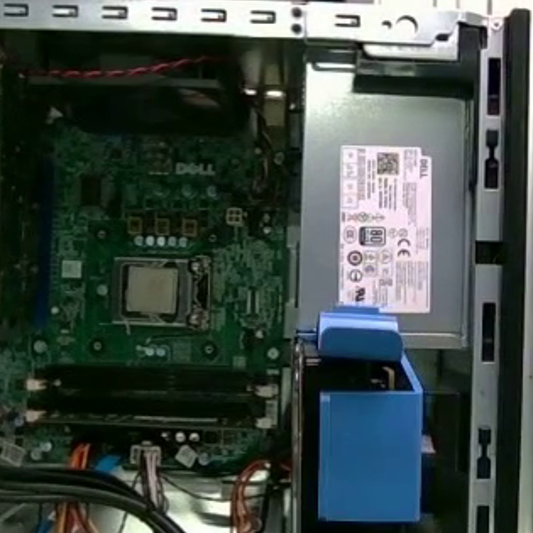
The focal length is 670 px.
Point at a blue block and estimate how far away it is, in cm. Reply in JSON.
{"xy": [369, 430], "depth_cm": 12.8}
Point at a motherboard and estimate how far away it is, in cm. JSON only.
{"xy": [104, 302], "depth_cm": 44.7}
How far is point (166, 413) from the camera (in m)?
0.44
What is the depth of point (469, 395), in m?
0.30
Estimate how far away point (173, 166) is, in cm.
45.0
